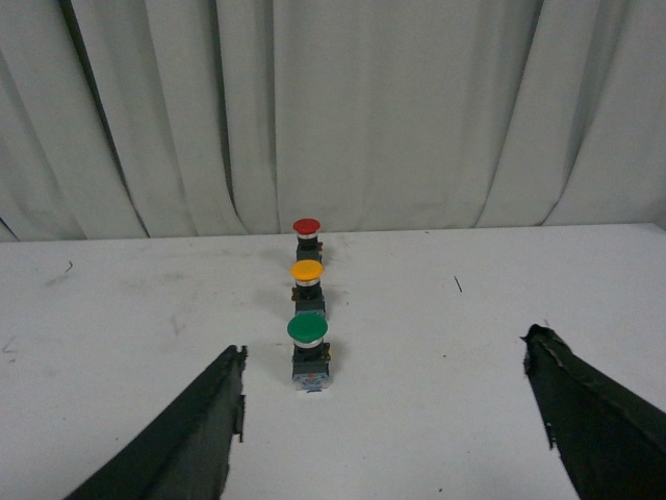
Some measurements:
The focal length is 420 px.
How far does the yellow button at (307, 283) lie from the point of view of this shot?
The depth is 0.475 metres.
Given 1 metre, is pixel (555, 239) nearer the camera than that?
yes
